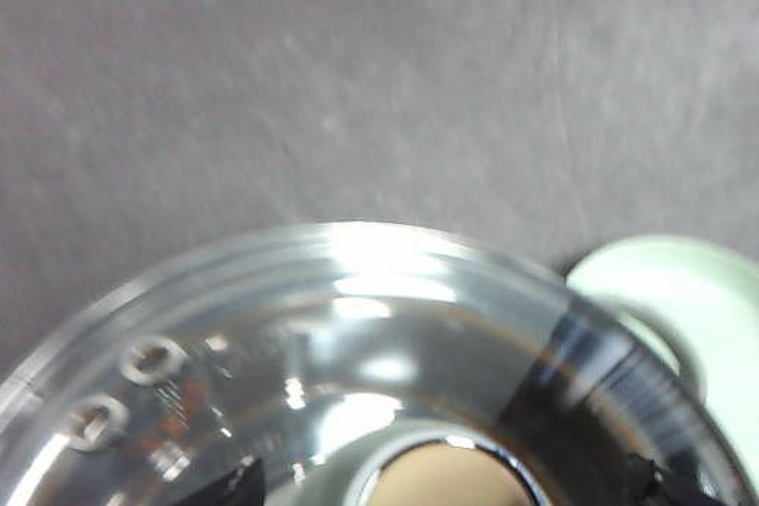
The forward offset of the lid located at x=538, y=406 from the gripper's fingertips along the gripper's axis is 11.7 cm.
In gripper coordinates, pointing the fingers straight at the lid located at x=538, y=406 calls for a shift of 3.7 cm to the right and 4.0 cm down.
